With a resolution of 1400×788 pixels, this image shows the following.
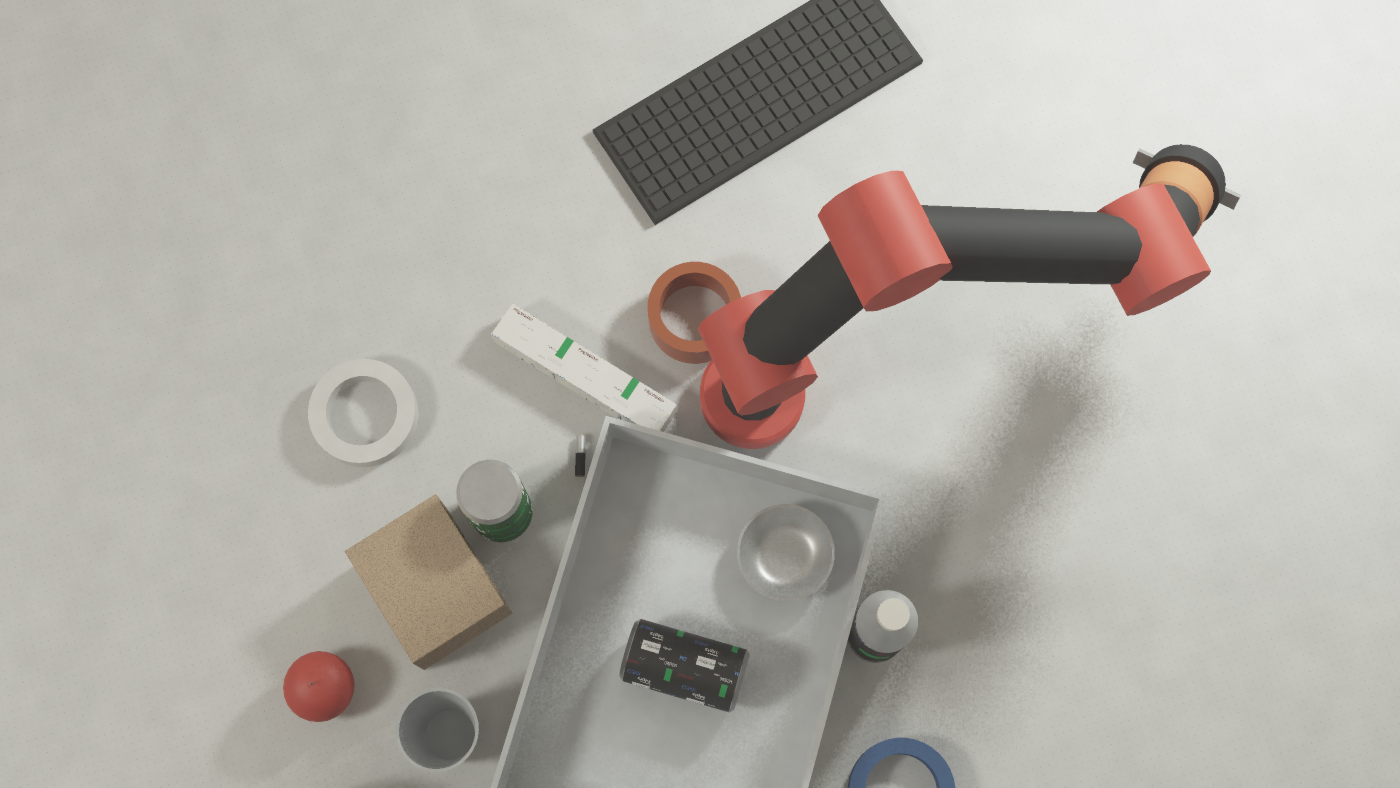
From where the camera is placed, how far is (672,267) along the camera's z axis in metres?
1.89

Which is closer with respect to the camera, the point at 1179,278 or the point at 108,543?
the point at 1179,278

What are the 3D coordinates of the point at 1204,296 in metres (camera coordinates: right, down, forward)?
(0.553, -0.107, 1.934)

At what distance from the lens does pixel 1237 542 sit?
186.9 cm

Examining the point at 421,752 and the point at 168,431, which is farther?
the point at 168,431

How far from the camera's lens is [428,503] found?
1.80 m

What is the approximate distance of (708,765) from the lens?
181.0 cm

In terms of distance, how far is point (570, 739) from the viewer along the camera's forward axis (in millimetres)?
1817

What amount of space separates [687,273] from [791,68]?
278mm

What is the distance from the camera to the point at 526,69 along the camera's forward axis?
2.00m

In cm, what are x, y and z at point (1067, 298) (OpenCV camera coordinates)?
(40.3, -10.5, 193.3)

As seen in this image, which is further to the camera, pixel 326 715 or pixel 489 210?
pixel 489 210

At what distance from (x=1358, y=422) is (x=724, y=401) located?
68.5 cm

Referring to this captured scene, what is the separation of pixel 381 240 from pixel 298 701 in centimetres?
51.3

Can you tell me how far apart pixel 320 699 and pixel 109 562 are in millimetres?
291

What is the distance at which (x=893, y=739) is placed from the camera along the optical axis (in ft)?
5.89

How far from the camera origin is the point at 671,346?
1.87 m

